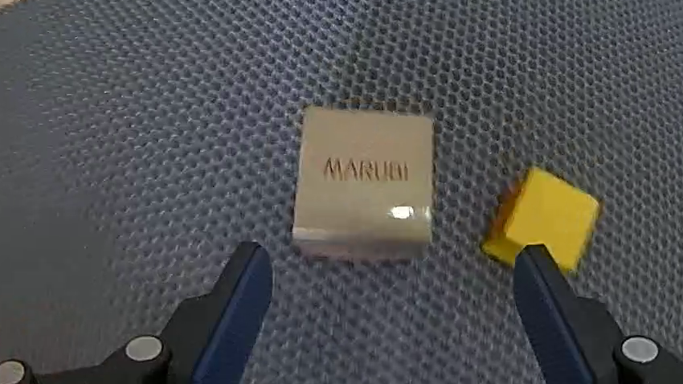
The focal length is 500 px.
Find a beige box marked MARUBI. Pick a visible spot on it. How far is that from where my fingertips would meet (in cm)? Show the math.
Where the fingertips would meet: at (394, 247), depth ≈ 13.1 cm
Beige box marked MARUBI: at (364, 191), depth ≈ 15.2 cm
Ahead = object depth − fingertip depth = 15.2 − 13.1 = 2.1 cm
Right of the fingertips ≈ -0.9 cm
Down from the fingertips ≈ -1.2 cm
Total distance = √(ahead² + right² + down²) = √(2.1² + (-0.9)² + (-1.2)²) = 2.6 cm
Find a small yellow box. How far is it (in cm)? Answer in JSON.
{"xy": [549, 215], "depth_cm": 16.7}
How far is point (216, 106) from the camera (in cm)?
20.6
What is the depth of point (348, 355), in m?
0.176
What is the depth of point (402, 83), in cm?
21.7
